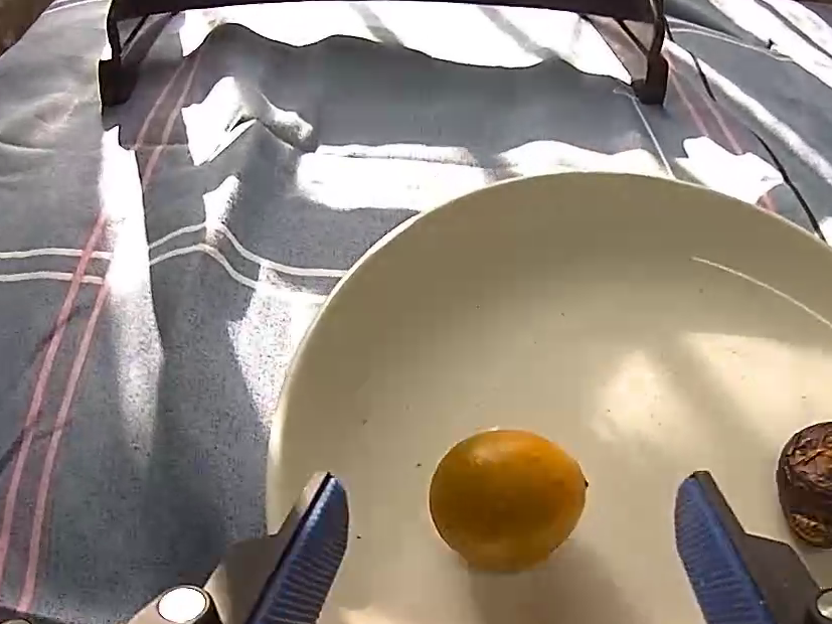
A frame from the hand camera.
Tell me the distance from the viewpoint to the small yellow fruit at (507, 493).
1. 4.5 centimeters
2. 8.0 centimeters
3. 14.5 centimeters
3. 14.5 centimeters

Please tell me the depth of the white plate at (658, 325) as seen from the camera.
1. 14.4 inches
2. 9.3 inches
2. 9.3 inches

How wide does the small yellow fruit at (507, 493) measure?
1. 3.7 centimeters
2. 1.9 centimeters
1. 3.7 centimeters

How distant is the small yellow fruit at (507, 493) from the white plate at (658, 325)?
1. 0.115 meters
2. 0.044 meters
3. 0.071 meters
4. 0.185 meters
1. 0.115 meters

